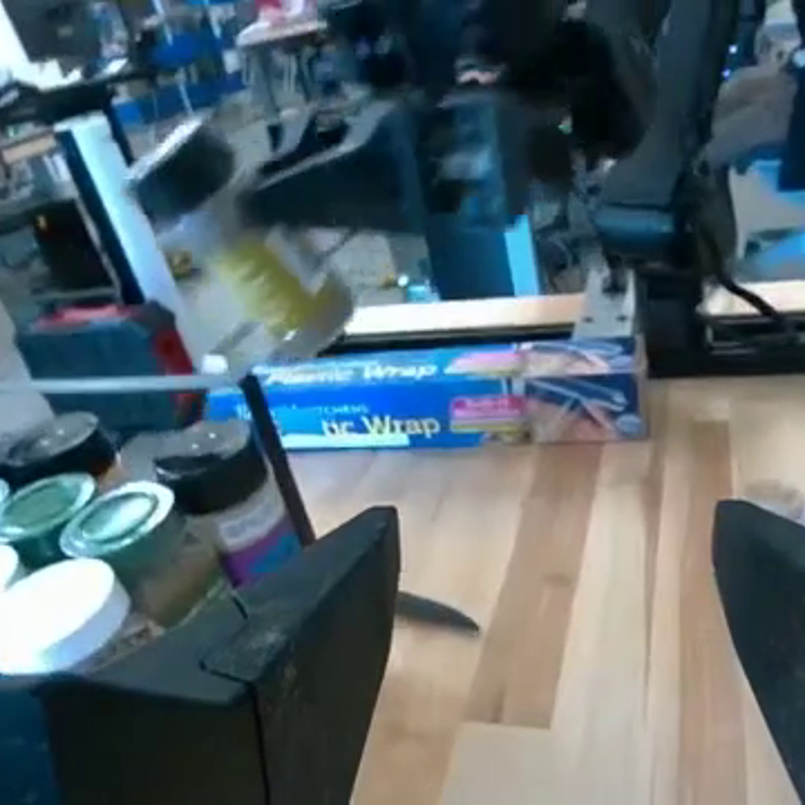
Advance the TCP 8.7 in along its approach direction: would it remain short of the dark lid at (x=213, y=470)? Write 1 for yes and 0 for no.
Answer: 0
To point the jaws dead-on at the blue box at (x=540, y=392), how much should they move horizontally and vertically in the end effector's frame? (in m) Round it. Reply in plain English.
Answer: Aligning the claw with the blue box at (x=540, y=392) in the tool frame takes 0.03 m to the right and 0.11 m down.
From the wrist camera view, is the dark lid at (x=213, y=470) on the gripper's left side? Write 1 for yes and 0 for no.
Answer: 1
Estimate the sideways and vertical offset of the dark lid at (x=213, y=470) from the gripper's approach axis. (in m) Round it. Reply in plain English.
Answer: Aligning the claw with the dark lid at (x=213, y=470) in gripper coordinates takes 0.12 m to the left and 0.07 m down.
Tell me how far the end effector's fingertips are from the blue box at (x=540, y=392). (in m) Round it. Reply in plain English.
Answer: The Euclidean distance from the gripper fingertips to the blue box at (x=540, y=392) is 0.41 m.
